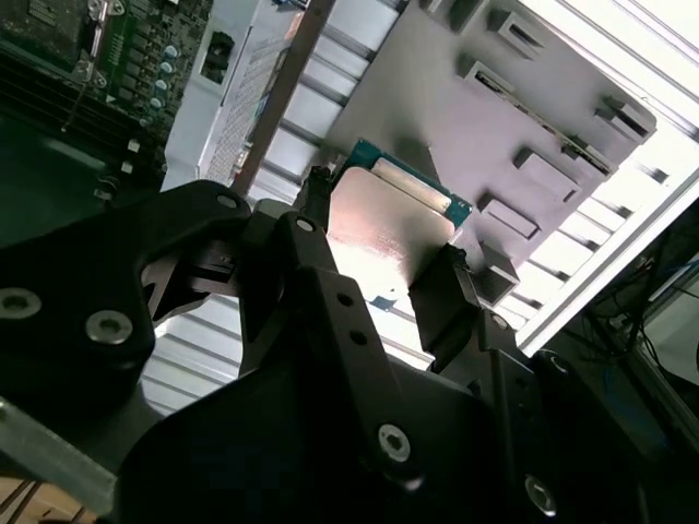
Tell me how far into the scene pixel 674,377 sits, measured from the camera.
It's roughly 143 cm from the lens.
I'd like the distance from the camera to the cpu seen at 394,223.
15 cm or so.
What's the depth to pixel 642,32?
Pixel 642,32 sits about 31 cm away.
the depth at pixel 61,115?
Looks like 34 cm.
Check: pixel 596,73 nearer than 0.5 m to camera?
yep
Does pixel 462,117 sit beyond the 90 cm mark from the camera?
nope
